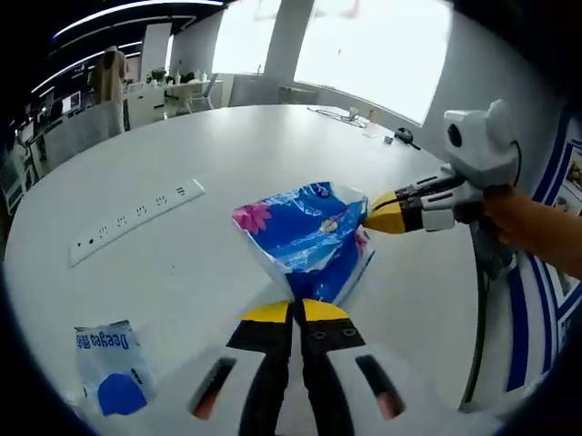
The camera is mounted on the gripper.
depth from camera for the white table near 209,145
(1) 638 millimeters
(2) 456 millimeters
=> 2
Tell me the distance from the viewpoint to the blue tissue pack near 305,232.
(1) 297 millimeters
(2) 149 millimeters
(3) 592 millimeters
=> 2
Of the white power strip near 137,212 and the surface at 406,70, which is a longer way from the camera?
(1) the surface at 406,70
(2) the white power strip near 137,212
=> 1
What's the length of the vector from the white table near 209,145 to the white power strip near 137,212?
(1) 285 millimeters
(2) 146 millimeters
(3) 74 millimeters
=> 1
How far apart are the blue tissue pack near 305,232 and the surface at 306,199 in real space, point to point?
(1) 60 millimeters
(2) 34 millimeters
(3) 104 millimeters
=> 2
